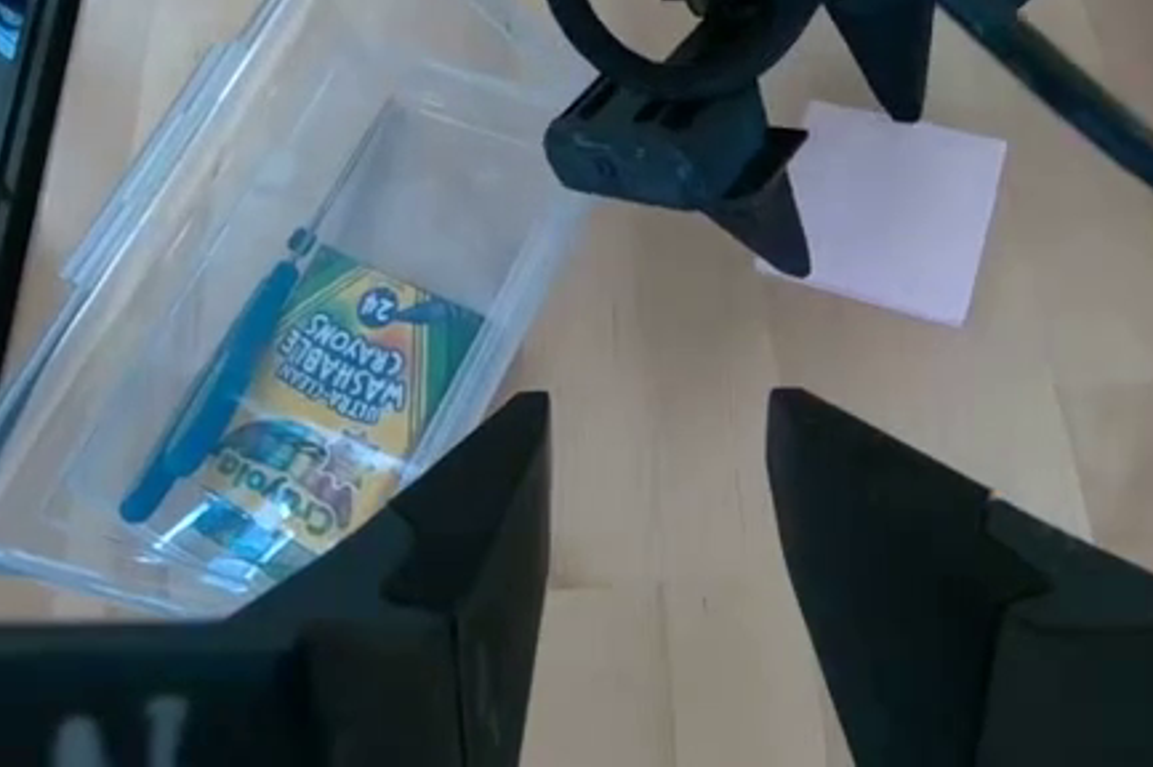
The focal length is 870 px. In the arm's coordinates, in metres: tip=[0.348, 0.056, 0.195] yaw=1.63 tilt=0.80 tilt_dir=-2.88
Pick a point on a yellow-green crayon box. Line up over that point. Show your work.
Yellow-green crayon box: pixel (363, 358)
Going straight down, the gripper lands at: (737, 588)
Error right in the picture ≈ -0.127 m
Error up in the picture ≈ 0.078 m
Picture right, in the arm's axes = (cos(yaw), sin(yaw)) = (cos(1.63), sin(1.63)) = (-0.059, 0.998)
Picture up, in the arm's axes = (-sin(yaw), cos(yaw)) = (-0.998, -0.059)
Move = error right × picture right + error up × picture up = -0.127 × (-0.059, 0.998) + 0.078 × (-0.998, -0.059) = (-0.070, -0.131) m
New position = tip + move = (0.348, 0.056) + (-0.070, -0.131) = (0.278, -0.075) m
Distance to move = √((-0.070)² + (-0.131)²) = 0.149 m
Lined up before moving (within 0.02 m)? 0.149 ≥ 0.02, so no
